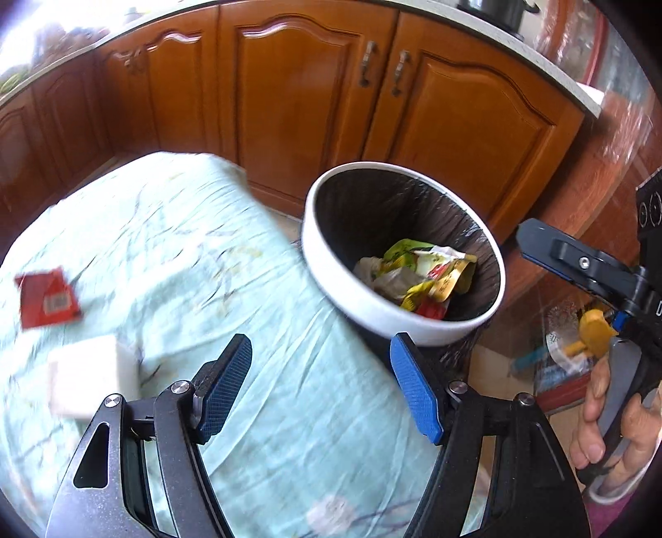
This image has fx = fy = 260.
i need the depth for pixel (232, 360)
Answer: Its depth is about 3.6 inches.
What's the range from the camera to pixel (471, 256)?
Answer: 10.0 inches from the camera.
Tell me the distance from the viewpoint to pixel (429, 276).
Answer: 9.8 inches or so.
